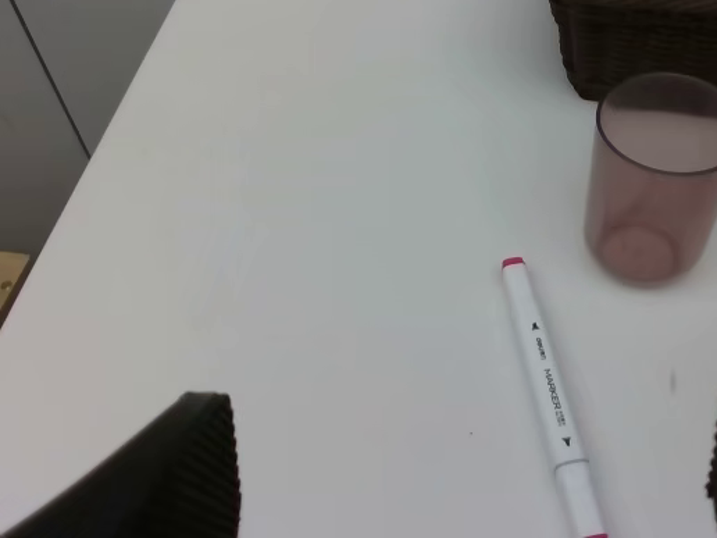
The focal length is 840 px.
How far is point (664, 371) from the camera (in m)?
0.376
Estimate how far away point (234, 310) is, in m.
0.403
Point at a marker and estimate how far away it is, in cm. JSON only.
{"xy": [550, 385], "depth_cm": 36.1}
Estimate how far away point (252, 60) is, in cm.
52.3
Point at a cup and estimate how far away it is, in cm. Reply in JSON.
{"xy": [666, 177], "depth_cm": 34.0}
